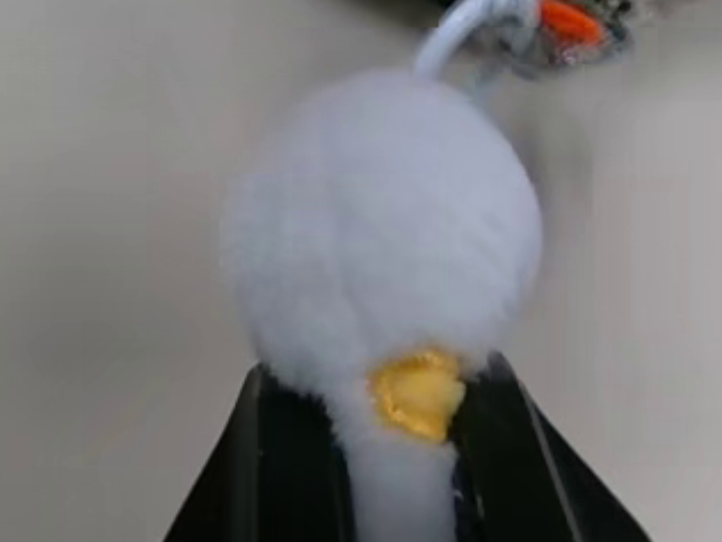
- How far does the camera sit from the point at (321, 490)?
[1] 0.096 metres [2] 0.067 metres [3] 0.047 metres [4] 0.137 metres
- 2
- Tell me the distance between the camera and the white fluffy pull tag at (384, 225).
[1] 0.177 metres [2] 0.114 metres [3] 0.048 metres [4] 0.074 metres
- 4
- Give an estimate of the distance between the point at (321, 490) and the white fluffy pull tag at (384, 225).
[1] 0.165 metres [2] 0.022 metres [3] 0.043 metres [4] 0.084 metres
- 2
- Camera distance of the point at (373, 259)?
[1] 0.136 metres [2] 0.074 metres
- 2
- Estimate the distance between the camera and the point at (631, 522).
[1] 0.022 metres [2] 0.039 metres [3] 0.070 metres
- 3
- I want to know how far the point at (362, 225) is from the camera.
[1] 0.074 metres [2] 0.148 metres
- 1
